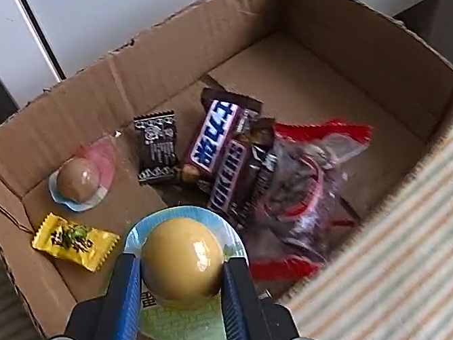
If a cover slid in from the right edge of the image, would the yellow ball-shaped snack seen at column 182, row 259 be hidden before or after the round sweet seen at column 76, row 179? before
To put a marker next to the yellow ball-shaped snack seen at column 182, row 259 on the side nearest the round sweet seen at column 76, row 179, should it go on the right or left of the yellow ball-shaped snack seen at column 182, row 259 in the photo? left
